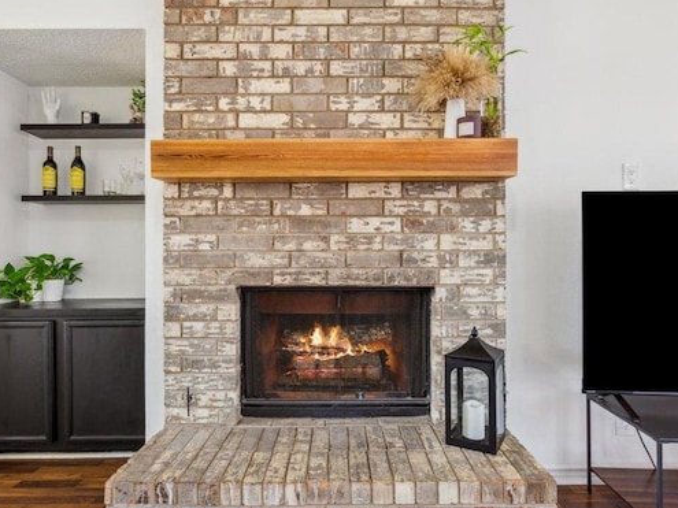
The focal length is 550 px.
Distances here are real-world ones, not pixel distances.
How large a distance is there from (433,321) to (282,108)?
3.69 feet

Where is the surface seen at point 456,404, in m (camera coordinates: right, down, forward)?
(0.48, 0.62, 2.24)

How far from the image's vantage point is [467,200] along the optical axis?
7.72 feet

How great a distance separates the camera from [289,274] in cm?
236

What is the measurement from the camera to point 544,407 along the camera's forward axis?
257 cm

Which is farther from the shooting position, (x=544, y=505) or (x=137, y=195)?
(x=137, y=195)

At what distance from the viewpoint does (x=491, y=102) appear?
2.30m

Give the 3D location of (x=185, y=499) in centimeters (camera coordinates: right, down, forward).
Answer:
(-50, 80, 177)

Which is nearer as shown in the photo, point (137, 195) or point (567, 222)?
point (567, 222)

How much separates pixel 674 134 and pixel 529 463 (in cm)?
168

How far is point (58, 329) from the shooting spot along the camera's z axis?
9.17 ft

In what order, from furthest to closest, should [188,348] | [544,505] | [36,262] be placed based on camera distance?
[36,262] > [188,348] > [544,505]

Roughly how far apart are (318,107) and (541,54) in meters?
1.09

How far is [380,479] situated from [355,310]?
2.70ft

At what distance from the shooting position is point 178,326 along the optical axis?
2358 mm

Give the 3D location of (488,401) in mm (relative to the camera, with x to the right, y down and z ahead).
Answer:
(557, 552, 2039)

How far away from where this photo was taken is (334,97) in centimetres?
237

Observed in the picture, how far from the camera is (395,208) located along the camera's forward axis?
2350 mm

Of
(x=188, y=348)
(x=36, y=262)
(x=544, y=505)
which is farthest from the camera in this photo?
(x=36, y=262)

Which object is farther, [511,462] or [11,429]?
[11,429]

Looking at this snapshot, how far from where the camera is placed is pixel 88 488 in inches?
99.8

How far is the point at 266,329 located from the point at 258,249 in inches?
14.6

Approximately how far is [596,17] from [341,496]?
93.3 inches
